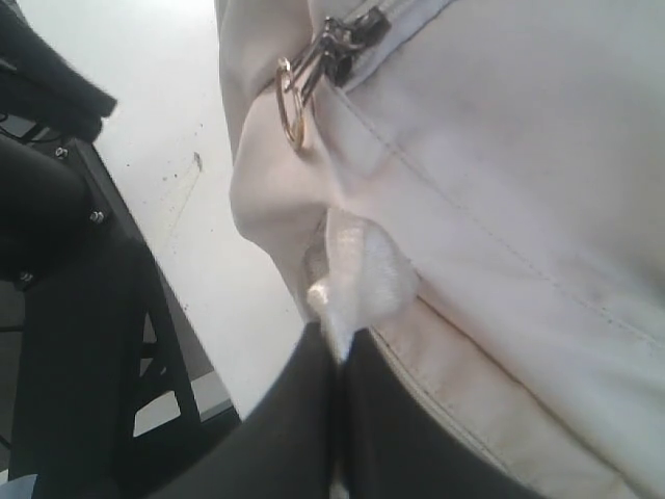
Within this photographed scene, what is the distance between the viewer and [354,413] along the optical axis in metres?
0.081

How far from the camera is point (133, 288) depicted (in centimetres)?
41.0

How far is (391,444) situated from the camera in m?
0.071

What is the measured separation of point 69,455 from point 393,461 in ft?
1.569

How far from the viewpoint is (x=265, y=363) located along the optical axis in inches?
13.74

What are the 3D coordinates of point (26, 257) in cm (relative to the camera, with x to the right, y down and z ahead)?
(-23.3, 2.1, 39.5)

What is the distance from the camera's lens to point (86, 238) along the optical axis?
40.9 centimetres

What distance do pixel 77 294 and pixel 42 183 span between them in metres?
0.095

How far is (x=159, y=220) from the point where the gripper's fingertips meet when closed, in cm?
32.6

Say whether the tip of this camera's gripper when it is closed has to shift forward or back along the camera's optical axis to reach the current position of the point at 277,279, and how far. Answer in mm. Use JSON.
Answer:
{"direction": "forward", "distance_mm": 244}

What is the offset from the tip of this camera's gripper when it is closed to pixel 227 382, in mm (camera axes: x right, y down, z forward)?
(-74, 71, 234)

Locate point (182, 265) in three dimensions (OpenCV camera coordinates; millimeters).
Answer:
(-114, 28, 393)

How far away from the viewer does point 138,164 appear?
1.428 feet

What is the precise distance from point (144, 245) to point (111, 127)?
12.3 cm

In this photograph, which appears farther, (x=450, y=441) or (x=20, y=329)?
(x=20, y=329)

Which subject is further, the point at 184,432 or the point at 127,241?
the point at 184,432

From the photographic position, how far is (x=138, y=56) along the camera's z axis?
47.1cm

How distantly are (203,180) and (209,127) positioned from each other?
47mm

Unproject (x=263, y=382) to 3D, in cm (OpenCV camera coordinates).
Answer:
(-4.6, 10.3, 34.5)

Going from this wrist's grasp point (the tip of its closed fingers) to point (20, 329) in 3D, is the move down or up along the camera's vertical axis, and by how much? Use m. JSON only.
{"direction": "down", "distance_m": 0.048}

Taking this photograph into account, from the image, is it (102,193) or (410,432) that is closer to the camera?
(410,432)

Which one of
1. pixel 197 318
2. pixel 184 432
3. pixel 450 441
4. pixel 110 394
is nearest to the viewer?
pixel 450 441

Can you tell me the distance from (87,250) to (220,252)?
11.2 cm

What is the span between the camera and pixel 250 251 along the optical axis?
37.7 cm

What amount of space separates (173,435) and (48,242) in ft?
0.801

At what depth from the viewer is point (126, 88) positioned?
46.5 centimetres

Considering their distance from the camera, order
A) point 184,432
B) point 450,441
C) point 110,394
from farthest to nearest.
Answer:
point 184,432, point 110,394, point 450,441
